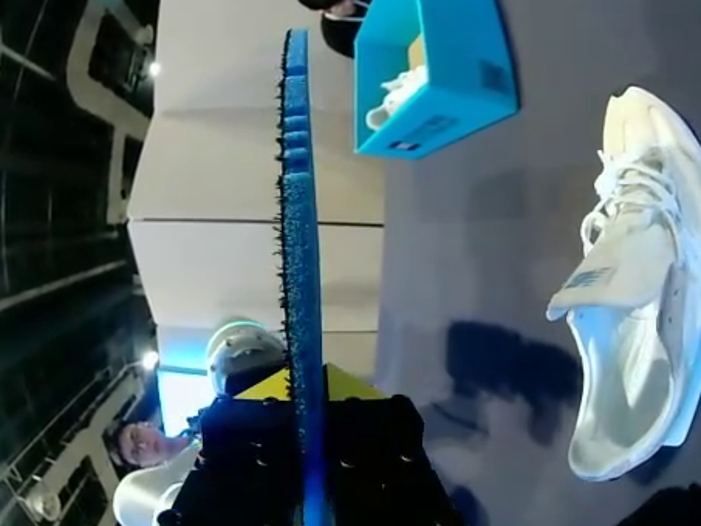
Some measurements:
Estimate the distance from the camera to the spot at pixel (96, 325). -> 3.97 m
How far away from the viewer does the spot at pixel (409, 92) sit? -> 0.48 m
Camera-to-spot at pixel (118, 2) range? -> 2.80 m
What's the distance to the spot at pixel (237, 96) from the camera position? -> 1.66 m
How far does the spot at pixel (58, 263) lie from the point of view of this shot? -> 3.09 m
